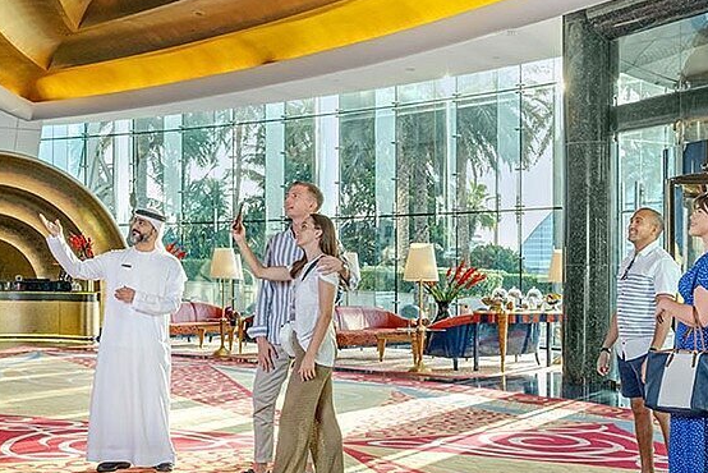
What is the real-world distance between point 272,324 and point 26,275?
15142mm

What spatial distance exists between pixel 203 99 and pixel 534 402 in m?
7.77

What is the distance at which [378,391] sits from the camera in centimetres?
995

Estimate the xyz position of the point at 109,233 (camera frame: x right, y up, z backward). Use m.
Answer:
(-4.34, 0.06, -18.04)

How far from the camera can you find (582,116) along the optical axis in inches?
422

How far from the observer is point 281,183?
2073 centimetres

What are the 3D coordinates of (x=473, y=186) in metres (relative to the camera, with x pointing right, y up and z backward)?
(2.15, 0.91, -18.36)

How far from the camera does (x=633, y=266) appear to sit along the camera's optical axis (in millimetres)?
5381

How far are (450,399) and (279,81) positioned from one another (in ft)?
19.8

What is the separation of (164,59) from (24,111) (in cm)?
298

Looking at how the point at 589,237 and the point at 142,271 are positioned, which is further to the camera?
the point at 589,237

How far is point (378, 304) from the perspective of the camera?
19.3 m

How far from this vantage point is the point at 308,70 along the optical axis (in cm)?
1328

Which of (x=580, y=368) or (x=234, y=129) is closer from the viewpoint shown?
(x=580, y=368)

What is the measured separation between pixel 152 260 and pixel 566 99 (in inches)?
240

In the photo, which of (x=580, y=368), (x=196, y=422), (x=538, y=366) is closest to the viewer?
(x=196, y=422)

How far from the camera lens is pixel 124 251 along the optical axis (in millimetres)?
6214

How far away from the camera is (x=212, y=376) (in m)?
11.4

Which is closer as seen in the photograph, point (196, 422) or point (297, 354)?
point (297, 354)

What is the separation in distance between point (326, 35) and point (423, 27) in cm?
165

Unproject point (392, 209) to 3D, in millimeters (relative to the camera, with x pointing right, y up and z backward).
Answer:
(734, 517, -19190)

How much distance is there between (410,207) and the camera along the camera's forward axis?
18971 mm

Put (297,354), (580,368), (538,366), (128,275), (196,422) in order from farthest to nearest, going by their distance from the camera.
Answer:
(538,366), (580,368), (196,422), (128,275), (297,354)
